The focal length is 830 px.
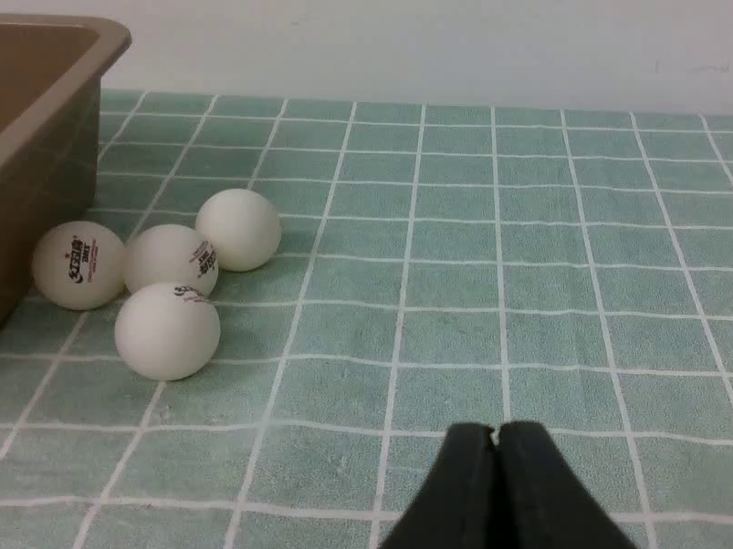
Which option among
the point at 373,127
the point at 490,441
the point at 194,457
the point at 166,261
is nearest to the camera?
the point at 490,441

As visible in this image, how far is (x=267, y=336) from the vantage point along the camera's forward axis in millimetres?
387

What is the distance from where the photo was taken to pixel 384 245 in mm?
443

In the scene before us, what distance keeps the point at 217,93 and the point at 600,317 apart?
34.4 centimetres

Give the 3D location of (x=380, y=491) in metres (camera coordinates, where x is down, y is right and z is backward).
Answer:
(0.081, 0.005, -0.311)

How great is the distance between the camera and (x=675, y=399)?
340 mm

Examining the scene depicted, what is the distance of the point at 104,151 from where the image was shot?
0.538 m

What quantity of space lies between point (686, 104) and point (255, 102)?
1.011 ft

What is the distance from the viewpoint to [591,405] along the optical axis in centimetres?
33.9

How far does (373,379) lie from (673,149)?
286mm

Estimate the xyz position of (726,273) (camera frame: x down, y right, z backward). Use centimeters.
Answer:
(-0.1, 18.6, -41.1)

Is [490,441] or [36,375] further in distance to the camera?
[36,375]

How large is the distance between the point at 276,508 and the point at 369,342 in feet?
0.316

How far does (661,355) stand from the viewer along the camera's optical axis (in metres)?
0.363

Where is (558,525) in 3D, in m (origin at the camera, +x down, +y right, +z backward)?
(0.026, 0.020, -0.084)

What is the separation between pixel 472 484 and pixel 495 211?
15.09 inches

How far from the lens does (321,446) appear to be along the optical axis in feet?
1.080

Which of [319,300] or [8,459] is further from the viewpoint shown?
[319,300]

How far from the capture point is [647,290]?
402 mm

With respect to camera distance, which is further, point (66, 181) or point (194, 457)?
point (66, 181)

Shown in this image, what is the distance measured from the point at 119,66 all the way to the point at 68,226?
0.787 ft

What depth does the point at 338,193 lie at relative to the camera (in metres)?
0.488

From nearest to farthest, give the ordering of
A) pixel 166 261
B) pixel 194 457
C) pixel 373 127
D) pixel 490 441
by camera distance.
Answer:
1. pixel 490 441
2. pixel 194 457
3. pixel 166 261
4. pixel 373 127
